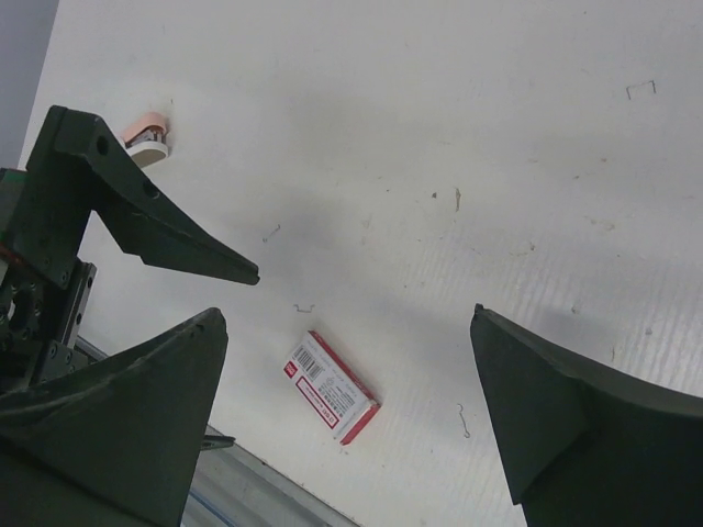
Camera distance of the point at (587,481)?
Somewhere near 7.7 centimetres.

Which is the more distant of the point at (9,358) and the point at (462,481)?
Farther: the point at (462,481)

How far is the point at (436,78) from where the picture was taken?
29.7 centimetres.

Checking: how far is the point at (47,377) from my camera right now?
Around 17.7 centimetres.

